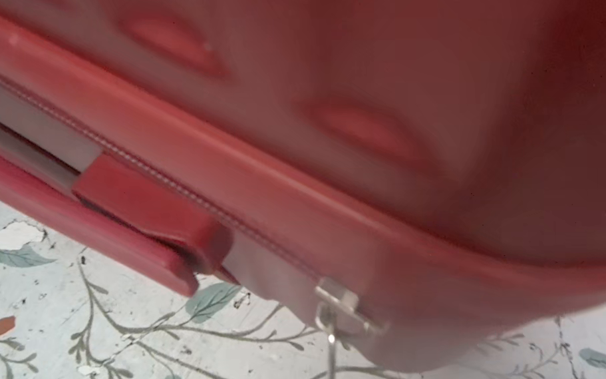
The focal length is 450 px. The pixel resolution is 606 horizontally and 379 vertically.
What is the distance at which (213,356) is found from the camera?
0.201 m

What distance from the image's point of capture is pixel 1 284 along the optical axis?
0.734 feet

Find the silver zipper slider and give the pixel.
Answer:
[339, 301]

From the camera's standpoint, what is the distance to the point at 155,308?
213 mm

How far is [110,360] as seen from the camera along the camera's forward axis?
7.99 inches

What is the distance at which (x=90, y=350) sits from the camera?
206mm

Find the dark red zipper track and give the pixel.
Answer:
[228, 216]

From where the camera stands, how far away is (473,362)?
192 millimetres

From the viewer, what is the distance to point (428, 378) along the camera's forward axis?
0.622 ft

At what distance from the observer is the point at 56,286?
0.222 metres

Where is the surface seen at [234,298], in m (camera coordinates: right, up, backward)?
(-0.032, -0.048, -0.213)
